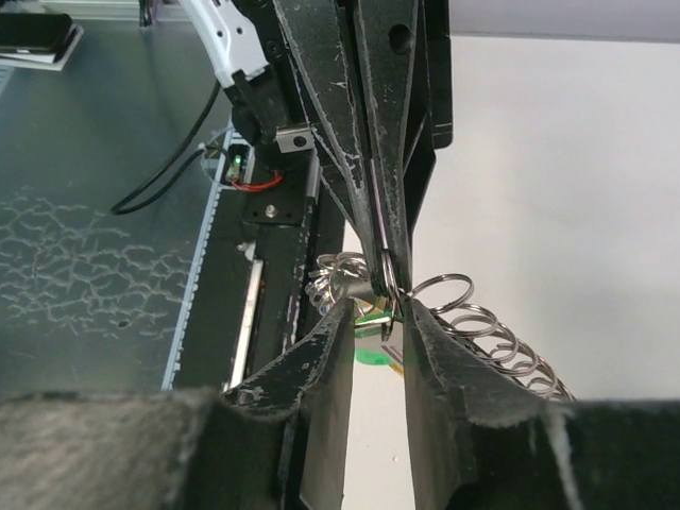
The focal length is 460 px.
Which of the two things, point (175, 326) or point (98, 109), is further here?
point (98, 109)

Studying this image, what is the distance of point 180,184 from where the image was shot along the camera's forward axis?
0.590 meters

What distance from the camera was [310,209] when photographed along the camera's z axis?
55.5cm

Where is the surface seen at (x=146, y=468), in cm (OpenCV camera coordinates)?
(-1.3, 1.4, 3.2)

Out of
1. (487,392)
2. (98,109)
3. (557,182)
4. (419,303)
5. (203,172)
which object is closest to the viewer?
(487,392)

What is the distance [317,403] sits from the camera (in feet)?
0.235

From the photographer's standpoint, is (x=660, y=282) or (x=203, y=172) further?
(x=203, y=172)

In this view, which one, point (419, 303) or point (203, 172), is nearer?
point (419, 303)

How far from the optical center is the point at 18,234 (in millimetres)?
579

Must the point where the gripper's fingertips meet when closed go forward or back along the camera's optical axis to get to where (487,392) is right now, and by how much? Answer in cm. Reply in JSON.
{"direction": "back", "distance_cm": 7.4}

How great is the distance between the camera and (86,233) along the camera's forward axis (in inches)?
22.43

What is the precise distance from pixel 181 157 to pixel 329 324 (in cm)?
55.2

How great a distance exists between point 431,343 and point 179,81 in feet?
2.216

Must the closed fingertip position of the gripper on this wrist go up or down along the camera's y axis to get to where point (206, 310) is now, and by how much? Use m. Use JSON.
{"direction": "down", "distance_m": 0.043}

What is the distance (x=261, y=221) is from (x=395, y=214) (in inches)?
16.45

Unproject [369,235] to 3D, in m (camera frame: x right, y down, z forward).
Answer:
(0.010, -0.006, 0.150)

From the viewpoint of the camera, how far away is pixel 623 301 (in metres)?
0.474

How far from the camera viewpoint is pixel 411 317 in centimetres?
12.3

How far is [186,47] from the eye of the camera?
70.2cm

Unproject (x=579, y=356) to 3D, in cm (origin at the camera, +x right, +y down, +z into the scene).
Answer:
(25.0, 10.6, 45.5)

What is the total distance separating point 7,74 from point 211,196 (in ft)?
1.290

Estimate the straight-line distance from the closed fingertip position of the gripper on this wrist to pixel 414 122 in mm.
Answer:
75

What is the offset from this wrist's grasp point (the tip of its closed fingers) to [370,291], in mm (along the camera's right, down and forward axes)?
(-2, -5, 8)

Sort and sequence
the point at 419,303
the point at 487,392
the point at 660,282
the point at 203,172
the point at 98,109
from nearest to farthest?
1. the point at 487,392
2. the point at 419,303
3. the point at 660,282
4. the point at 203,172
5. the point at 98,109

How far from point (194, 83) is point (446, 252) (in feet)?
1.417

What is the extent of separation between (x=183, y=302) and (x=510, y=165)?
425 mm

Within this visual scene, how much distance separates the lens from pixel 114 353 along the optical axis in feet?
1.642
